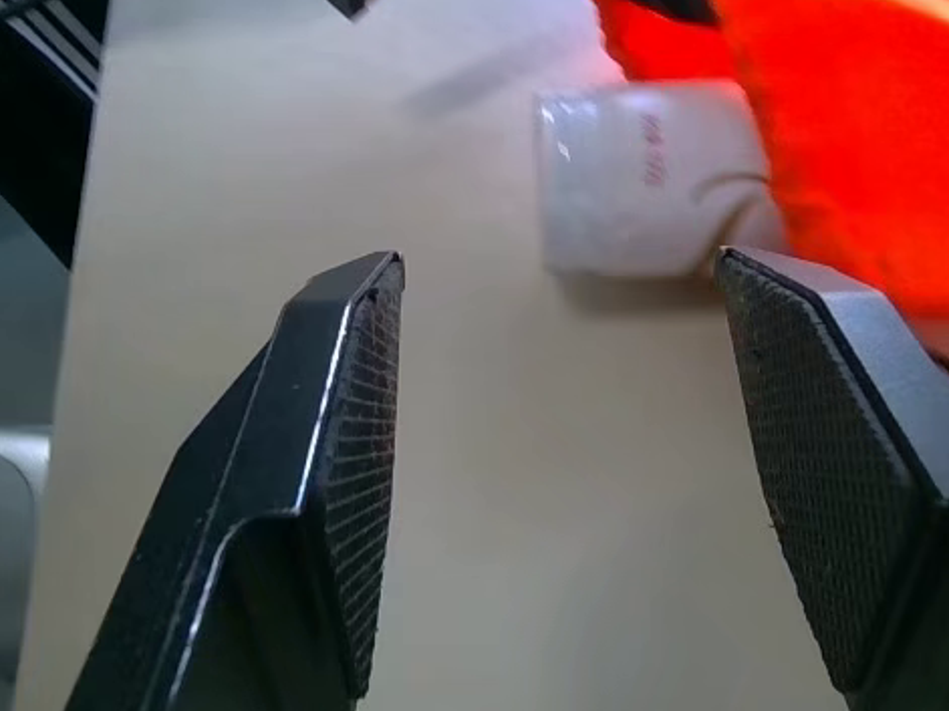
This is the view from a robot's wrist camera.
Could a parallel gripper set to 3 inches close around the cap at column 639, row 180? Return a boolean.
true
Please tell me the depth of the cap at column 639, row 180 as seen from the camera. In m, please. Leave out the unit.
0.173
